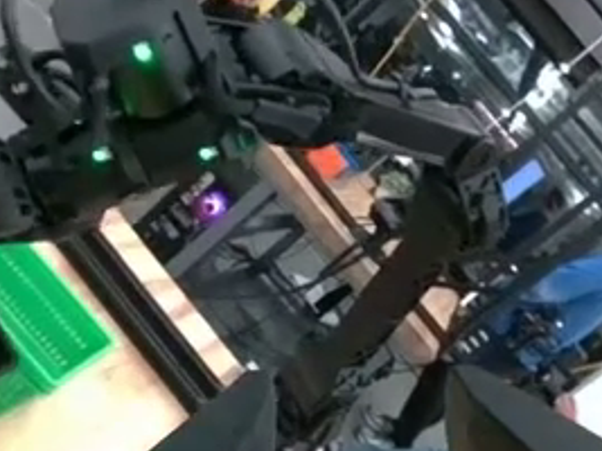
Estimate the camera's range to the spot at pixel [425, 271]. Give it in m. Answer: approximately 0.672 m
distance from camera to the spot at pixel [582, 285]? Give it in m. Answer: approximately 2.617 m
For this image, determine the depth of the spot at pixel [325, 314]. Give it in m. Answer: approximately 2.869 m
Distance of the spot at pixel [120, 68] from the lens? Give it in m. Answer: approximately 0.404 m
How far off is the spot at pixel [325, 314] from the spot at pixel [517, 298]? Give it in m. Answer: approximately 0.728 m
